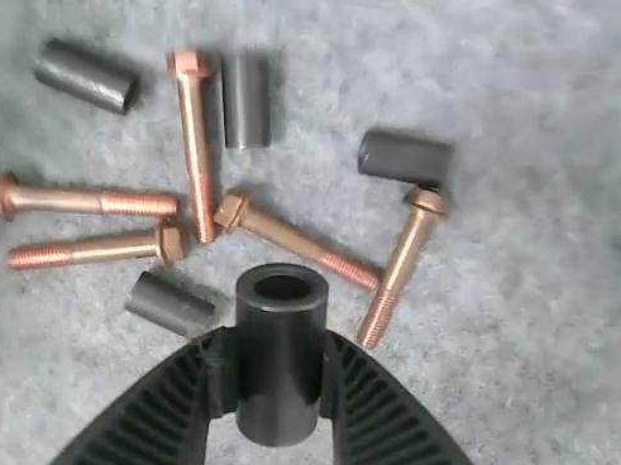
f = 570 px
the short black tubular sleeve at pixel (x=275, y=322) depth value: 11.6 centimeters
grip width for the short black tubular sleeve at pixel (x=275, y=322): 1.8 centimeters
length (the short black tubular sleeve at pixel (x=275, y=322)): 4.2 centimeters
